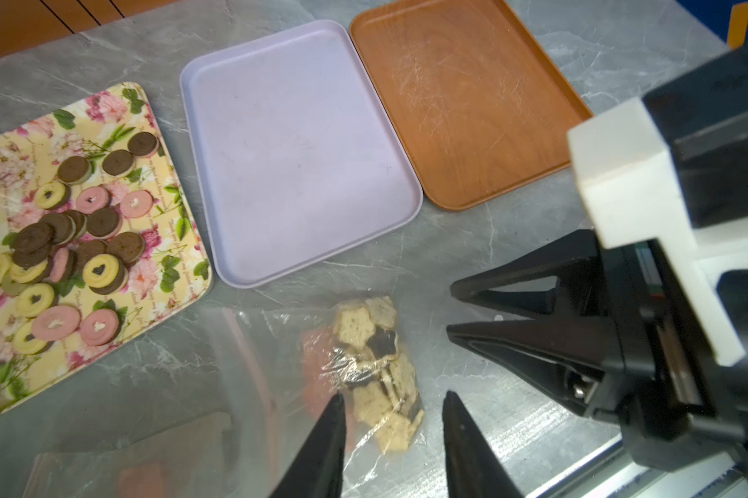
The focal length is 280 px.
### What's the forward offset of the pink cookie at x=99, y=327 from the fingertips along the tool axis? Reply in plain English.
The forward distance from the fingertips along the gripper's pointing direction to the pink cookie at x=99, y=327 is 140 mm.

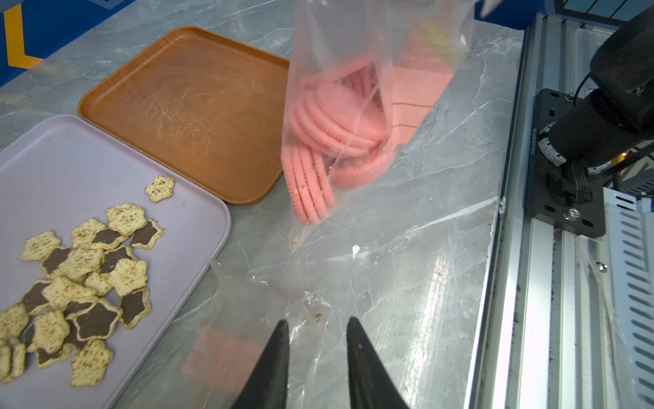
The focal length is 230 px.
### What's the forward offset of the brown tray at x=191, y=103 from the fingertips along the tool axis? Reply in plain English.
The forward distance from the fingertips along the gripper's pointing direction to the brown tray at x=191, y=103 is 285 mm.

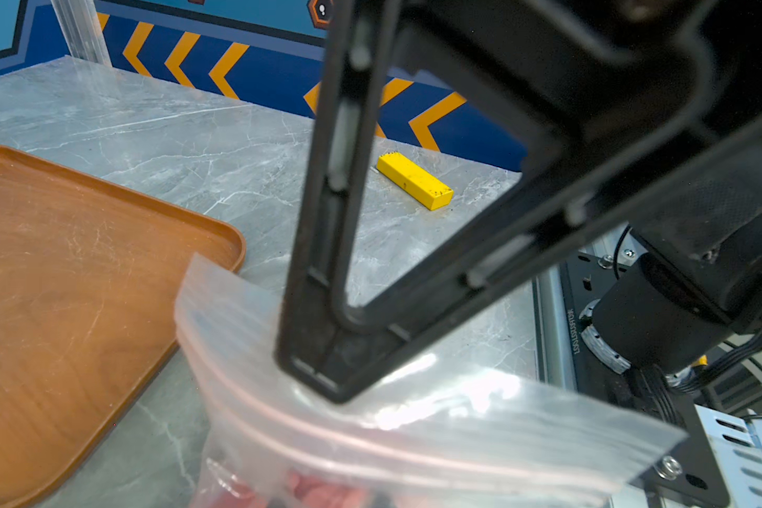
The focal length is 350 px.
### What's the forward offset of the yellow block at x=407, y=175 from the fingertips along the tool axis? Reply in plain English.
The forward distance from the fingertips along the gripper's pointing direction to the yellow block at x=407, y=175 is 332 mm.

